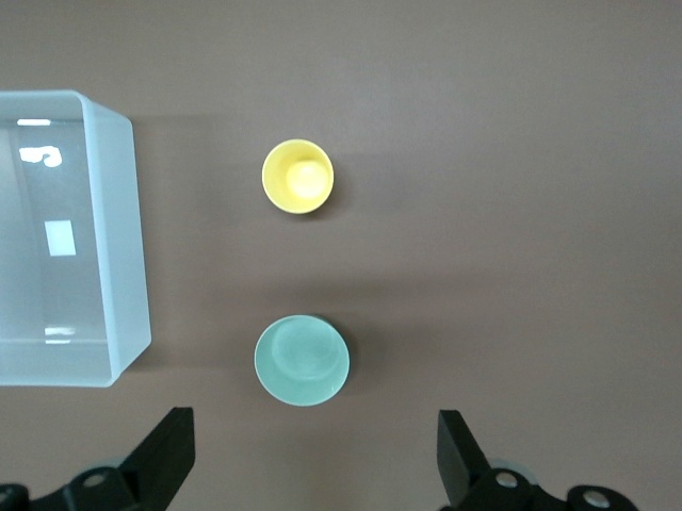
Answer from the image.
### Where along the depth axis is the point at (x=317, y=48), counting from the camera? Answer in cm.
49.6

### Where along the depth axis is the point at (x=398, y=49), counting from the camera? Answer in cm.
49.3

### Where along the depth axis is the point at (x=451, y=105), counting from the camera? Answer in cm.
50.2

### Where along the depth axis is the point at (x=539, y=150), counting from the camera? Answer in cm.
50.7

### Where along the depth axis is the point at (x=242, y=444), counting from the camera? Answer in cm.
59.5

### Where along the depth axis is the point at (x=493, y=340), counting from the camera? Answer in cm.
55.3

